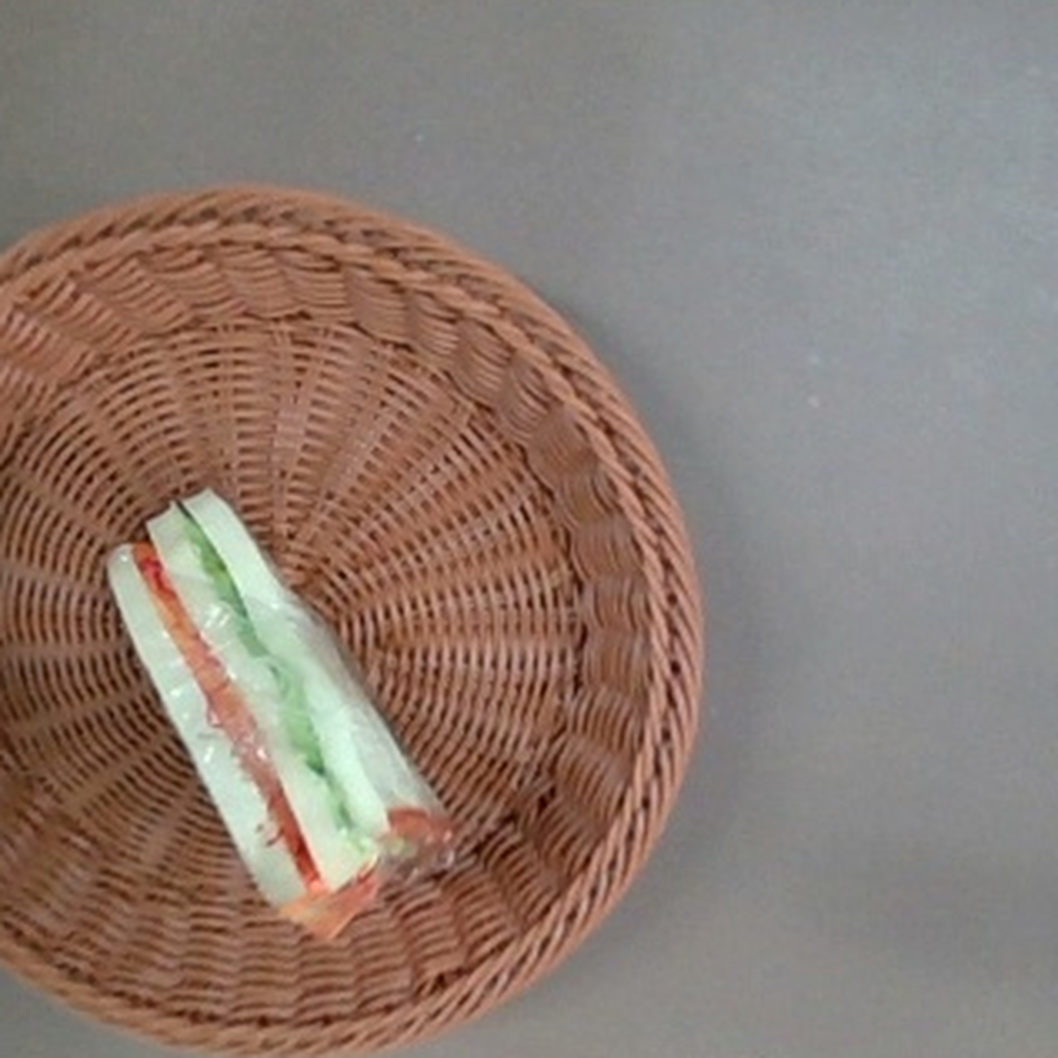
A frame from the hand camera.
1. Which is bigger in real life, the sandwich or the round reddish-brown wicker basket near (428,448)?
round reddish-brown wicker basket
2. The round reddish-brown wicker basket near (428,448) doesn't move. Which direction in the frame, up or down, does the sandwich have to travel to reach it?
up
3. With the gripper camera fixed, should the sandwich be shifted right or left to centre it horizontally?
right
